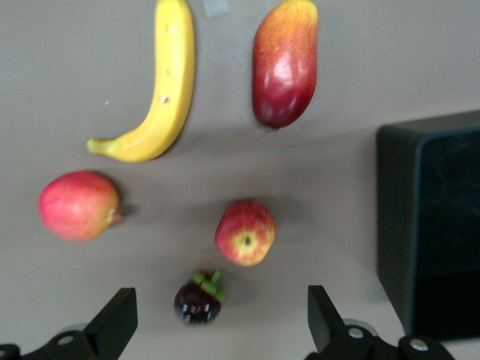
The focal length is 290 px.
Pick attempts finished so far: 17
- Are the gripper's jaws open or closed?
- The gripper's jaws are open.
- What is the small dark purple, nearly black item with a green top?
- It looks like a small eggplant or a similar dark fruit with a green cap.
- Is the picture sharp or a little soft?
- A little soft
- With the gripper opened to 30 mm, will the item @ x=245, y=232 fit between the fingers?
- No.
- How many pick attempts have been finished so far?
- 17 pick attempts
